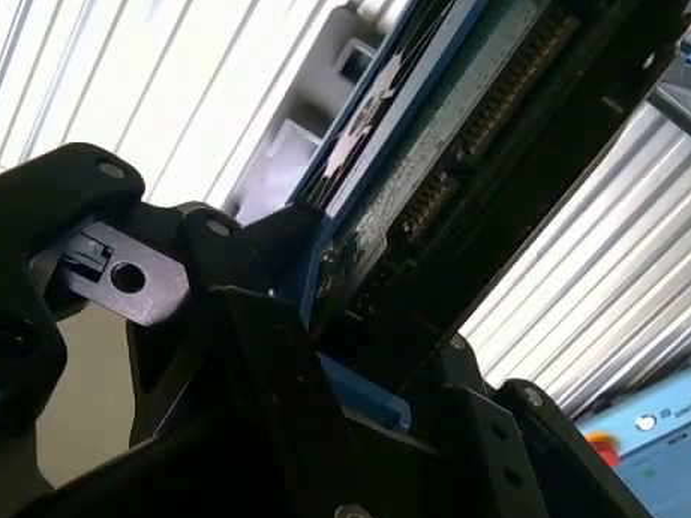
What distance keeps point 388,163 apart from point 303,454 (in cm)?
8.1

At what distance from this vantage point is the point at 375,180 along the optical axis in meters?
0.140

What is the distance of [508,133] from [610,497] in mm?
67

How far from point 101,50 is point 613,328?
18.86 inches

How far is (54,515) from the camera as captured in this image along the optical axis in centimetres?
5.8

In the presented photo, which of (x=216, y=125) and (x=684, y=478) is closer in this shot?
(x=216, y=125)

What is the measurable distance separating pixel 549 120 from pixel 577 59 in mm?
12

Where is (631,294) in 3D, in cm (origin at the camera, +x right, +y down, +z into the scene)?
(24.2, 3.0, 51.1)

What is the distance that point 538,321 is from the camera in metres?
0.527

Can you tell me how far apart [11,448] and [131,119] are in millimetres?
434

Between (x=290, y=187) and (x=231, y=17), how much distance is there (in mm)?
131

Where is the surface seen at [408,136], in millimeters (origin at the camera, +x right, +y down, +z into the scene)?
(14, -27, 134)

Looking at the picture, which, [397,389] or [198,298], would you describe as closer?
[198,298]

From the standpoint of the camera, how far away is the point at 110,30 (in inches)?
16.95

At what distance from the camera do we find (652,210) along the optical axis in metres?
0.479

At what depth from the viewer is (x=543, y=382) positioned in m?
0.554

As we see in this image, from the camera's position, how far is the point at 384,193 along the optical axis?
133mm

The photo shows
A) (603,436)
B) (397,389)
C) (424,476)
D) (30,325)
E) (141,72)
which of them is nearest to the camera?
(30,325)

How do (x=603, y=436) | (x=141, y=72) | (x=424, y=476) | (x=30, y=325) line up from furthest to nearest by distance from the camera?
(x=603, y=436) → (x=141, y=72) → (x=424, y=476) → (x=30, y=325)

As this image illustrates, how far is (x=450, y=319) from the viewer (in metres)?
0.125

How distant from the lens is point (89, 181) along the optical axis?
10.3cm

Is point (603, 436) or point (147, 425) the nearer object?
point (147, 425)

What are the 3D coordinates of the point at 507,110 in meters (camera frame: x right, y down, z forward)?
(0.030, -0.028, 0.114)
